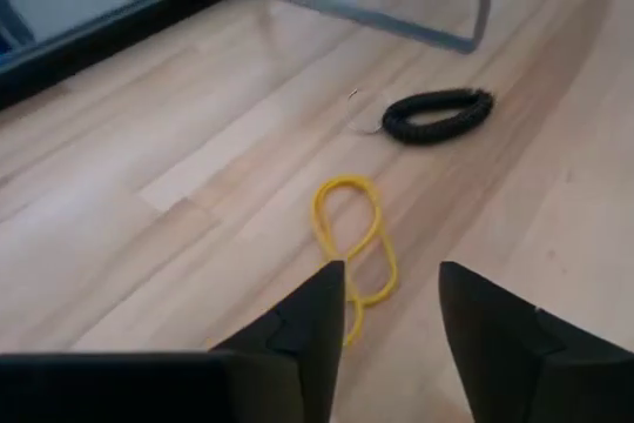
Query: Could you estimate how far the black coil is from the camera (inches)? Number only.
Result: 8.1
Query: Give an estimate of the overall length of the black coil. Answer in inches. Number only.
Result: 2.4
